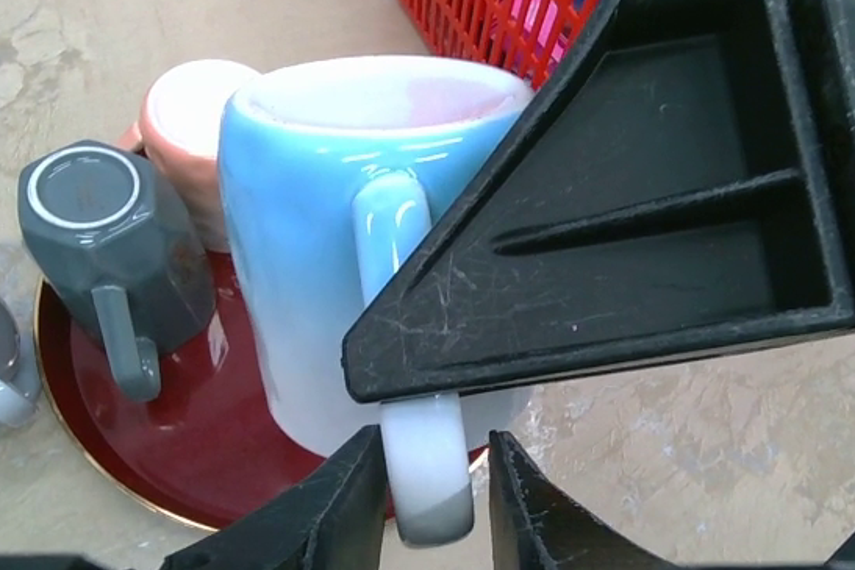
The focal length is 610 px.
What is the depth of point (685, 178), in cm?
10.3
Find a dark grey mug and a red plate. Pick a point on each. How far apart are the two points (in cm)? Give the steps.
Dark grey mug: at (108, 230), depth ≈ 27.7 cm
Red plate: at (202, 453), depth ≈ 35.3 cm
Offset in the image plane ≈ 11.7 cm
Depth offset = 35.3 - 27.7 = 7.6 cm
Straight-line distance = √(offset in the image plane² + depth offset²) = √(11.7² + 7.6²) = 14.0 cm
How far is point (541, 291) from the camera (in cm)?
10.4
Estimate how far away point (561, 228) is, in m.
0.103
